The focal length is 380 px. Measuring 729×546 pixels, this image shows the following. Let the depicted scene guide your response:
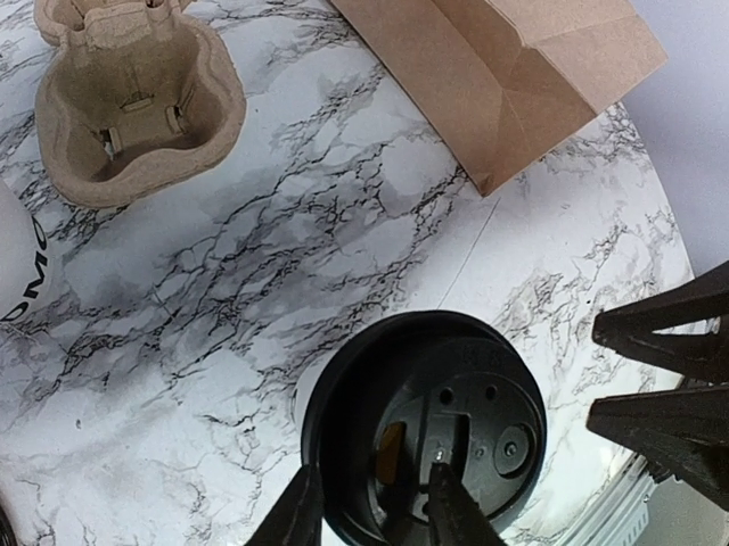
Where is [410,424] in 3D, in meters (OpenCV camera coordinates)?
(0.010, 0.038, 0.098)

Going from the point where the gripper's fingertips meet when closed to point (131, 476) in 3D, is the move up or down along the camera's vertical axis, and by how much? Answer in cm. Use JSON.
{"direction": "down", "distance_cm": 5.4}

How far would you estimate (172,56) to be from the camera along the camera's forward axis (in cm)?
17.5

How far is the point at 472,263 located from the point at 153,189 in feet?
0.677

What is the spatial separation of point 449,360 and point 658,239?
44.6 centimetres

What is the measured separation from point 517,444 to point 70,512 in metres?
0.234

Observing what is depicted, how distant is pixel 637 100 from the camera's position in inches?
17.21

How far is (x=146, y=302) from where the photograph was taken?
0.185 metres

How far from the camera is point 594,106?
171mm

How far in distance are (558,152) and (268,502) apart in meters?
0.374

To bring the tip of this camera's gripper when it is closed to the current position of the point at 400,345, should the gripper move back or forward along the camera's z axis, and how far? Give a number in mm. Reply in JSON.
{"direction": "forward", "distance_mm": 18}

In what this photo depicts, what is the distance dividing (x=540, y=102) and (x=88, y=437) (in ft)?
1.070

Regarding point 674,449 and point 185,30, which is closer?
point 674,449

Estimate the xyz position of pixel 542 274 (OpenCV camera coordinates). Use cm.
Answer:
(13.8, -0.5, 29.1)

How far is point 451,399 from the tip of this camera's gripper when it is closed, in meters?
0.031

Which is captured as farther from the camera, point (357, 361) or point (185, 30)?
point (185, 30)

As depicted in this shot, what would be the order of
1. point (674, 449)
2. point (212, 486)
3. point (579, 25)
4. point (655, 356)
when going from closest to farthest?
point (674, 449) → point (655, 356) → point (212, 486) → point (579, 25)

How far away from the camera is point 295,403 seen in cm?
20.6

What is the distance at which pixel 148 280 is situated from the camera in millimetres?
187

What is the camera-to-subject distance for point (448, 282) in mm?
255

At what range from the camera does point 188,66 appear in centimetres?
17.5

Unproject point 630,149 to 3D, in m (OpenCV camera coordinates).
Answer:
(0.332, -0.168, 0.398)

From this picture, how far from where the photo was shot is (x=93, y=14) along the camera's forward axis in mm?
136

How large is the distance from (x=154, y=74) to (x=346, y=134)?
13.2 cm

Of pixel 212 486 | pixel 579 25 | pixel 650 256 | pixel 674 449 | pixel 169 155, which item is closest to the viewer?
pixel 674 449

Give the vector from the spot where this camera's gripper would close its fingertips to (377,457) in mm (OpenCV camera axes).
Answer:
(1, -7, 1)

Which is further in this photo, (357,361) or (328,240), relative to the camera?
(328,240)
